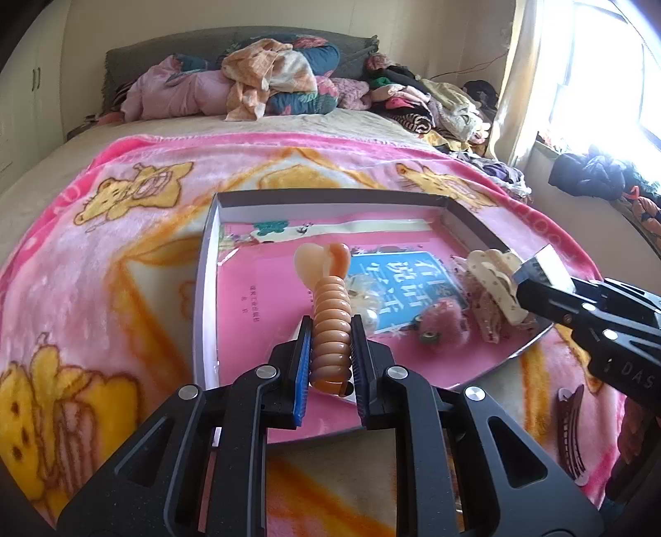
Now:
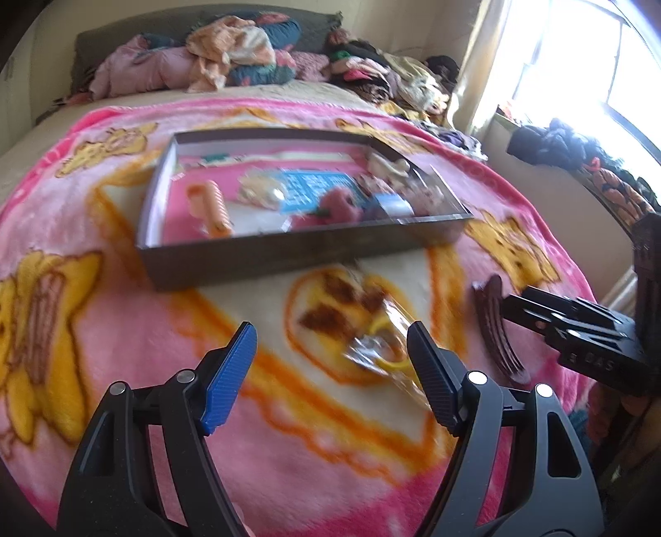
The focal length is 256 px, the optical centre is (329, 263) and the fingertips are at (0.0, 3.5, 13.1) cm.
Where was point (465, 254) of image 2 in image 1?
[550, 353]
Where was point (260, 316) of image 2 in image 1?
[367, 488]
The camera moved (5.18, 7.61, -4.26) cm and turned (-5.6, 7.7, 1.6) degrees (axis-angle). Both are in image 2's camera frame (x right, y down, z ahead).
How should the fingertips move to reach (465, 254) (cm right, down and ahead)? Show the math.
Match in image 1: (550, 353)
Lens distortion: too large to triangulate
Depth ≈ 25.1 cm
Right of the camera ≈ 14.8 cm
Down from the camera ≈ -0.9 cm
Offset = (right, down, depth) − fingertips = (14.8, -0.9, 25.1) − (0.0, 3.5, 13.1) = (14.8, -4.4, 12.0) cm
Would closing now pinch that exact spot? no
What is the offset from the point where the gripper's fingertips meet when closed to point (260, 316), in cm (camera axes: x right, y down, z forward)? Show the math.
Match in image 1: (367, 488)
Lens distortion: too large to triangulate
Depth ≈ 15.1 cm
Right of the camera ≈ -4.3 cm
Down from the camera ≈ 3.3 cm
Offset = (right, down, depth) − fingertips = (-4.3, 3.3, 15.1) − (0.0, 3.5, 13.1) = (-4.3, -0.2, 2.0) cm
Would closing now pinch that exact spot? no
